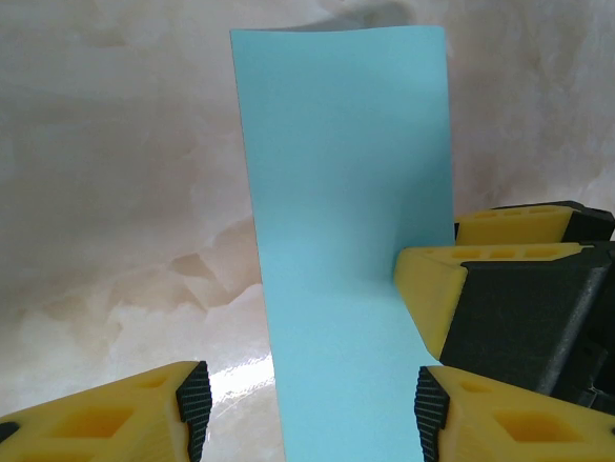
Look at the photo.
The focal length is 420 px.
Length of the straight line joining point x=150, y=111 and point x=445, y=182? Use inches. 4.7 in
Which of the two, point x=66, y=349 or point x=323, y=184, is further from the camera? point x=323, y=184
Estimate the camera's range to point x=150, y=111. Use inches. 4.9 in
What's the extra depth of point x=442, y=127 beyond point x=520, y=437? Use inches. 4.0 in
Which one is more distant from the lens: point x=184, y=250 or point x=445, y=182? point x=445, y=182
how far point x=66, y=349 from point x=442, y=127
Use inches. 6.2 in
From point x=323, y=184, how far is point x=184, y=250? Use inches. 2.3 in
